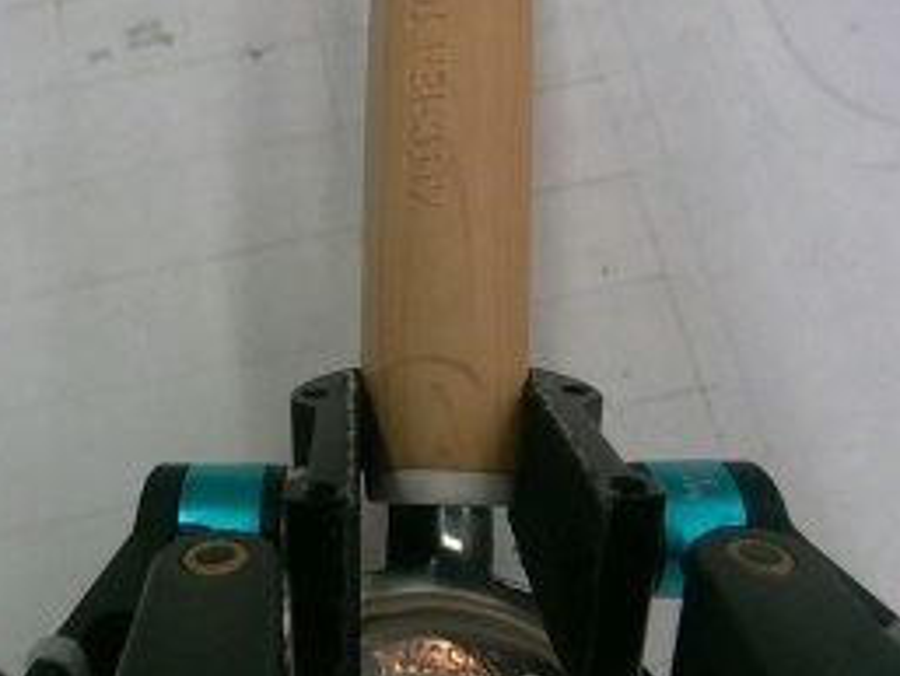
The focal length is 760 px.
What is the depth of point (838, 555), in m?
0.114
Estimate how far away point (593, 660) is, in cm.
7.3
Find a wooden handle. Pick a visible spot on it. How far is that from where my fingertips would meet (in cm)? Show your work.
Where the fingertips would meet: at (420, 449), depth ≈ 11.2 cm
Wooden handle: at (446, 299), depth ≈ 9.2 cm
Ahead = object depth − fingertip depth = 9.2 − 11.2 = -2.0 cm
Right of the fingertips ≈ 0.1 cm
Down from the fingertips ≈ -1.9 cm
Distance = √(ahead² + right² + down²) = √((-2.0)² + 0.1² + (-1.9)²) = 2.8 cm
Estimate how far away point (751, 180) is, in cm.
12.9
